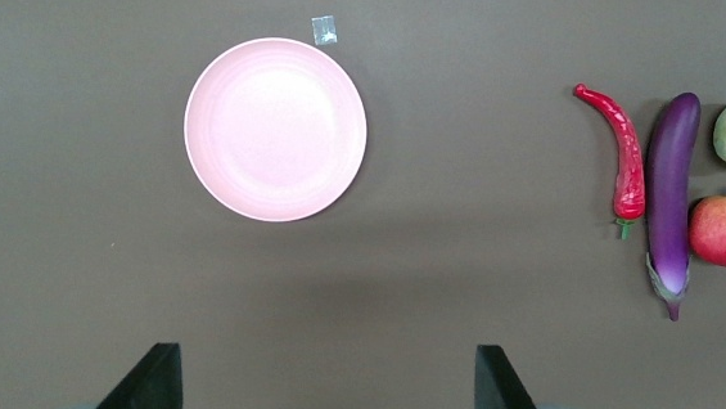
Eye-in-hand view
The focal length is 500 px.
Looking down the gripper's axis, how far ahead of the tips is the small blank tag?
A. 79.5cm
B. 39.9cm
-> B
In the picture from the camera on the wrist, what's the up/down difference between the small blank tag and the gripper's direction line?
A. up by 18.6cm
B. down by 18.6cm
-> A
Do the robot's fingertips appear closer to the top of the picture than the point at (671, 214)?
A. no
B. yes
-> A
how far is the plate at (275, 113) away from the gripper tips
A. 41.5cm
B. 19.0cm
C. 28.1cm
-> A
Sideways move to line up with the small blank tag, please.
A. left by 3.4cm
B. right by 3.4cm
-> A
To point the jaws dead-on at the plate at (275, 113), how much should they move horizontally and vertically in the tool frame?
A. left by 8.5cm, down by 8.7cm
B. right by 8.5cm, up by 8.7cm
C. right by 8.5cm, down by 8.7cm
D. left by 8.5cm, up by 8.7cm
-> D
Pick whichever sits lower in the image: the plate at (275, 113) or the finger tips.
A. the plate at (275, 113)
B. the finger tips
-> B
